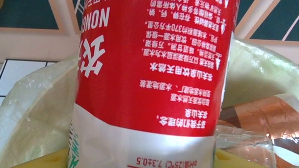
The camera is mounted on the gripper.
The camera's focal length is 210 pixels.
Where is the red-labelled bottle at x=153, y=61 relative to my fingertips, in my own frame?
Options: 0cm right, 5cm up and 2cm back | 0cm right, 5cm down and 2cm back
0cm right, 5cm up and 2cm back
